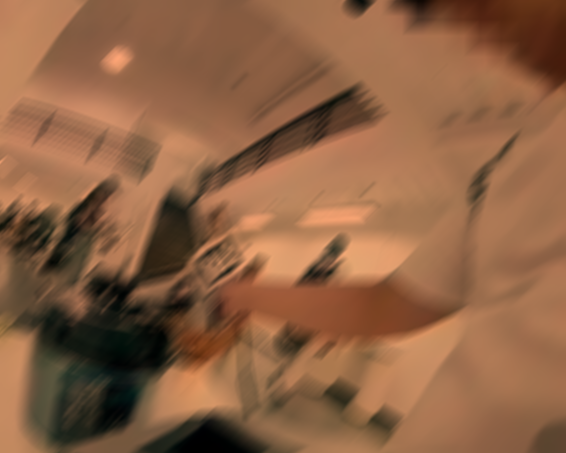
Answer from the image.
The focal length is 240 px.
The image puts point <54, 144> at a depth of 4.38 meters.
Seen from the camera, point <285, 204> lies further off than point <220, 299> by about 4.51 meters.
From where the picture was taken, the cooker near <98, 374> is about 0.21 meters away.
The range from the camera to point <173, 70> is 5.58 meters.
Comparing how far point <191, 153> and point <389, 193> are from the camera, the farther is point <191, 153>.
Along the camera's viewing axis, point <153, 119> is 5.64 meters out.
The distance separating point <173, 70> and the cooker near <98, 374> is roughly 7.17 meters.
